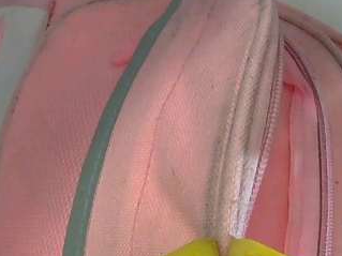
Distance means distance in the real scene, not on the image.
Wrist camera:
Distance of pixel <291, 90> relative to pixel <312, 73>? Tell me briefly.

That's roughly 1.8cm.

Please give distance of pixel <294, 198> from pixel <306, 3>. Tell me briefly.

22.3cm or so.

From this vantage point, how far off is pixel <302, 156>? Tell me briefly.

Looks like 20.0cm.

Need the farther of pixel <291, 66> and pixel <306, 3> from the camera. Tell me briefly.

Pixel <306, 3>.

